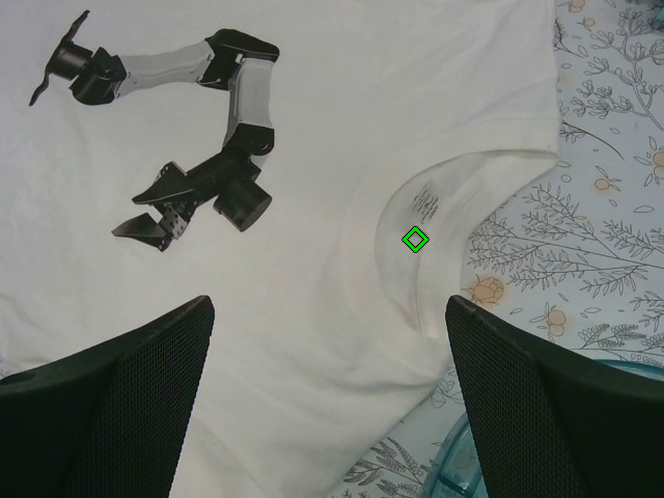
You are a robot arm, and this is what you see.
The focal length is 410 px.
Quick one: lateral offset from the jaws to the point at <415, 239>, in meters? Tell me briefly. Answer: About 0.060m right, I think.
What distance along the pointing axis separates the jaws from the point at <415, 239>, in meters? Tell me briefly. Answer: About 0.113m, forward only.
